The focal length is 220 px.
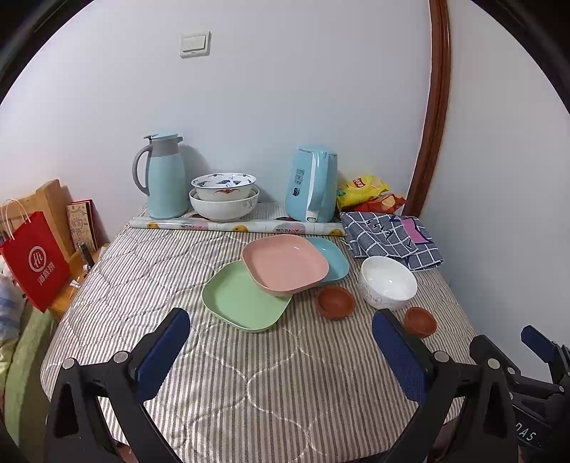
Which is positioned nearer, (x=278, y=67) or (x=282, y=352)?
(x=282, y=352)

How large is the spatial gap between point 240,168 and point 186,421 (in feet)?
2.145

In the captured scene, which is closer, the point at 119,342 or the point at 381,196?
the point at 119,342

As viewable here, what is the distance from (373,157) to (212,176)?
0.535 m

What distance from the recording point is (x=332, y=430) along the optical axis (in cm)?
20.5

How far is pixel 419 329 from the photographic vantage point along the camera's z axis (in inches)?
12.97

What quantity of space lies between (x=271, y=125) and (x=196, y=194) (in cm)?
30.0

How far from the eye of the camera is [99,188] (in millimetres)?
600

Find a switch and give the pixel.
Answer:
(194, 43)

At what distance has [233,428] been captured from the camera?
20.1 centimetres

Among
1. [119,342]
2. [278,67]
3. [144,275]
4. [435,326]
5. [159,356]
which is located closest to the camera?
[159,356]

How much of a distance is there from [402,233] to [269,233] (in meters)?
0.359

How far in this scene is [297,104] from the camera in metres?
0.548

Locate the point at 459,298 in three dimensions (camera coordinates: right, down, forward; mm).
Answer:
(560, 160, 507)

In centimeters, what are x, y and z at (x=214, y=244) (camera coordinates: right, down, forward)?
(-15.7, -0.8, 50.2)

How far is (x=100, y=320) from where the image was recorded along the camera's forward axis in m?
0.282

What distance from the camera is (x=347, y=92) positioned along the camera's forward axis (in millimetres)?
528

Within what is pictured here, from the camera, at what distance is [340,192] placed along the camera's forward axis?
0.636 m
